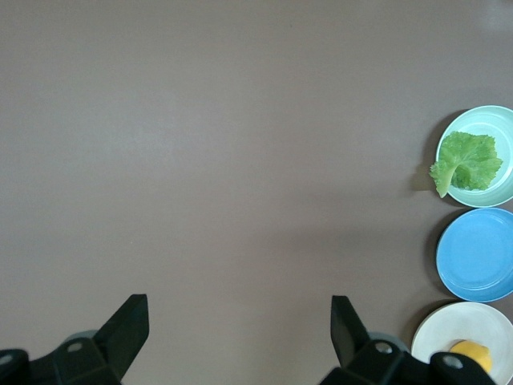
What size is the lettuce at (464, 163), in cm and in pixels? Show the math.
Real size ~ 11.7 cm
Opposite edges: (459, 131), (469, 189)
Apparent size = sqrt((469 - 459)**2 + (189 - 131)**2) = 59 px
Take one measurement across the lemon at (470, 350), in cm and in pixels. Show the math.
Real size ~ 7.8 cm
Opposite edges: (457, 343), (491, 362)
Apparent size = sqrt((491 - 457)**2 + (362 - 343)**2) = 39 px
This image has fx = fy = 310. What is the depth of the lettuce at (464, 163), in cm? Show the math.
Distance = focal length * real size / apparent size = 310 * 11.7 / 59 = 61.5 cm
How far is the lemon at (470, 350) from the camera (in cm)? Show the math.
Distance = focal length * real size / apparent size = 310 * 7.8 / 39 = 62.0 cm
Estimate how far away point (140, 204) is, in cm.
62.8
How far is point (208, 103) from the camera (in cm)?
60.8
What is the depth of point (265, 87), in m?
0.606
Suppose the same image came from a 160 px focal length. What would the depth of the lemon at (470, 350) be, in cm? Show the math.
Distance = focal length * real size / apparent size = 160 * 7.8 / 39 = 32.0 cm
